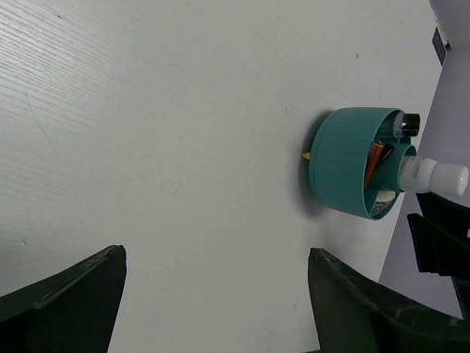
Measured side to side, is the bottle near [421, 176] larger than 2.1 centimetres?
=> yes
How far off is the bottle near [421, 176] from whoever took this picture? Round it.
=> 44 centimetres.
